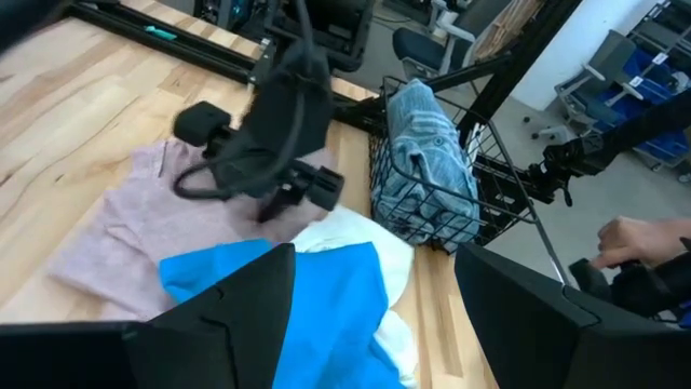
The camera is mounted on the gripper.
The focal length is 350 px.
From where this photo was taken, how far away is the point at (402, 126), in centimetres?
51.7 centimetres

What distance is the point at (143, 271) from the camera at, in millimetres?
341 millimetres

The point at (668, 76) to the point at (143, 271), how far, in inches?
179.6 inches

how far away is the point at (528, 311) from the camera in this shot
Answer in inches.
2.8 inches

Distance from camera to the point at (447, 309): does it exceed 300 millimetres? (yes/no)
yes

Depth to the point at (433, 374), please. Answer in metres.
0.387 metres

